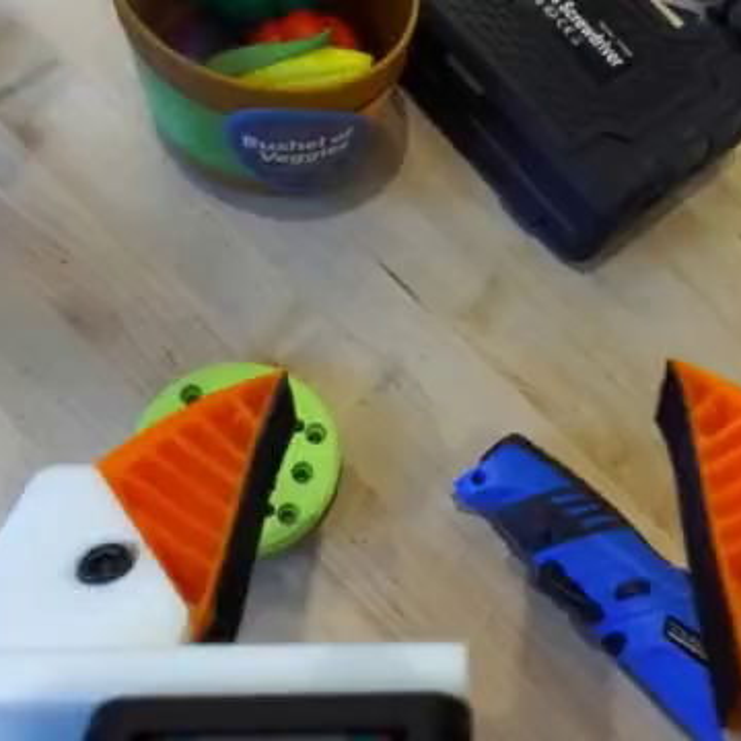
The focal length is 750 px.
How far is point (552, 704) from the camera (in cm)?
34.4
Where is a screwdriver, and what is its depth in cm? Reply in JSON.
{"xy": [587, 579], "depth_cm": 33.4}
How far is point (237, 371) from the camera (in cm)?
34.5
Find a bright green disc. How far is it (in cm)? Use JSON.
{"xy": [322, 466], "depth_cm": 33.9}
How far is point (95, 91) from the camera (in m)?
0.40
